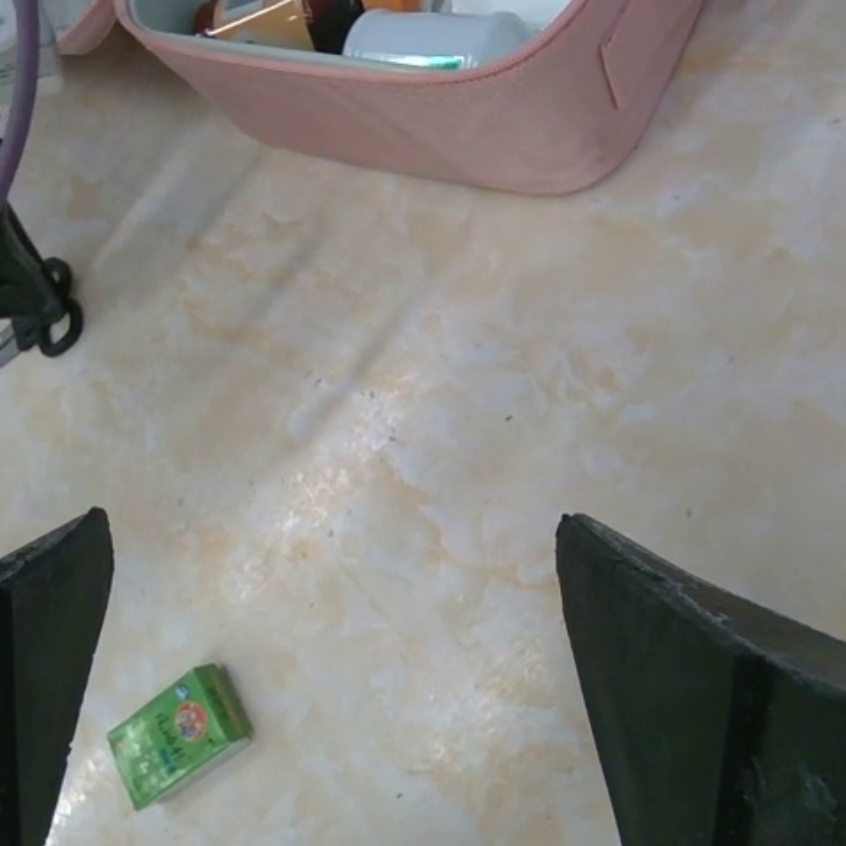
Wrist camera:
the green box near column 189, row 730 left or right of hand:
left
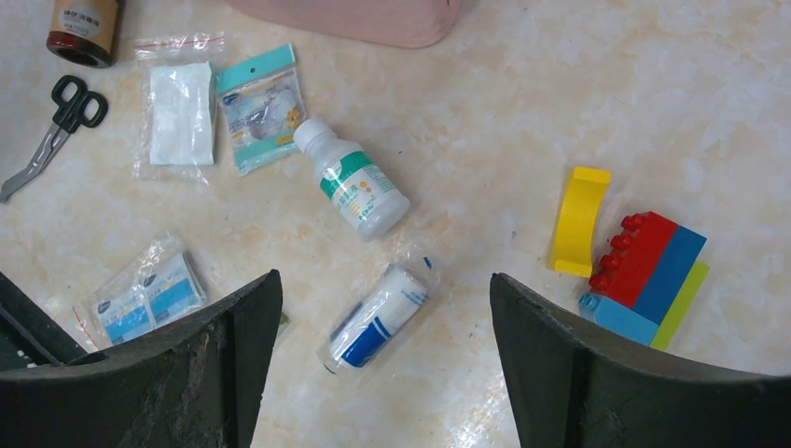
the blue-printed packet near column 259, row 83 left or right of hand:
left
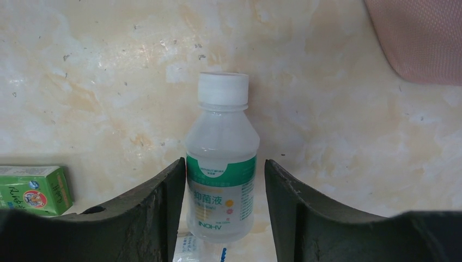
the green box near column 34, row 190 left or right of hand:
left
